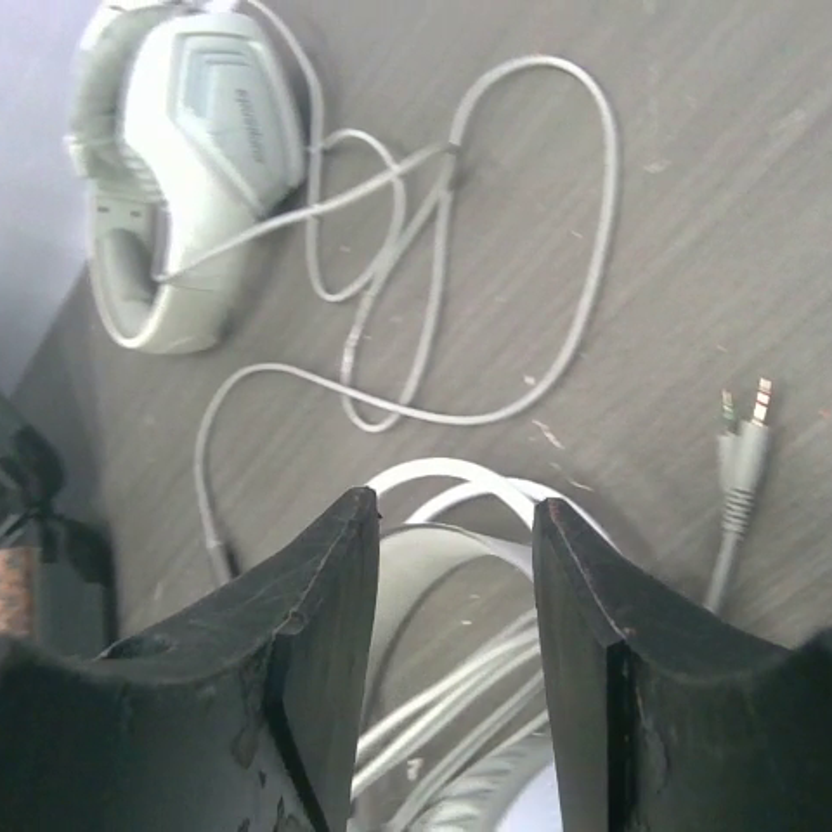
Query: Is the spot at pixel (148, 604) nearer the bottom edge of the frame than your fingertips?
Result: yes
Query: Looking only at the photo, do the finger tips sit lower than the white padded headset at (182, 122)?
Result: yes
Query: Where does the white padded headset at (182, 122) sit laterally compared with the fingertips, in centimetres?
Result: left: 14.1
